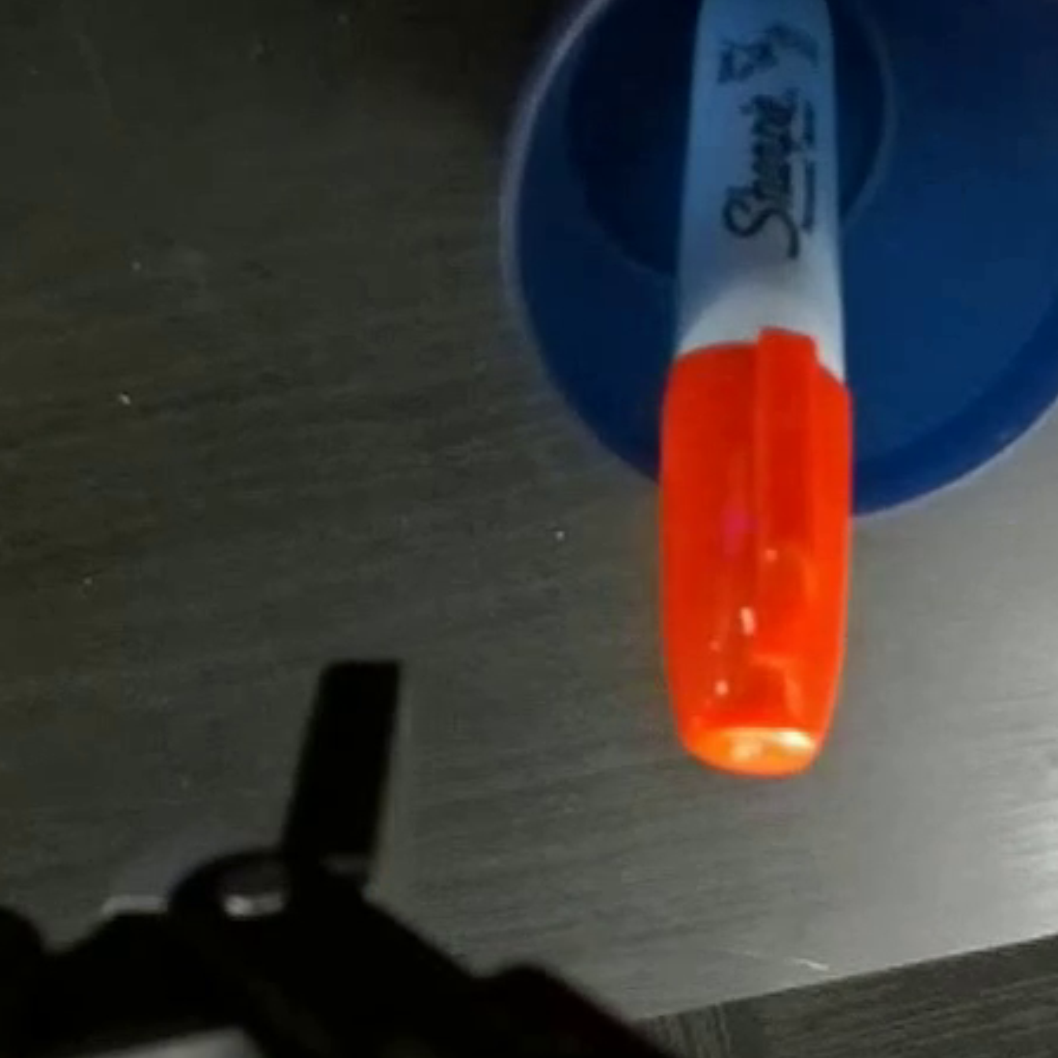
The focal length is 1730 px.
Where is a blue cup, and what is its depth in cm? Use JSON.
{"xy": [990, 185], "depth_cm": 23.9}
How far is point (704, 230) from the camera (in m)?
0.22
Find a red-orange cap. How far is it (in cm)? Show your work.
Pixel: (761, 405)
Edges: (662, 551), (846, 551)
Size in pixels = 846 - 662 = 184 px
Actual size ≈ 2.0 cm
Distance = focal length · actual size / size in pixels = 1730 · 2.0 / 184 = 18.8 cm
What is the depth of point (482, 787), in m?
0.32
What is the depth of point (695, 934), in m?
0.33
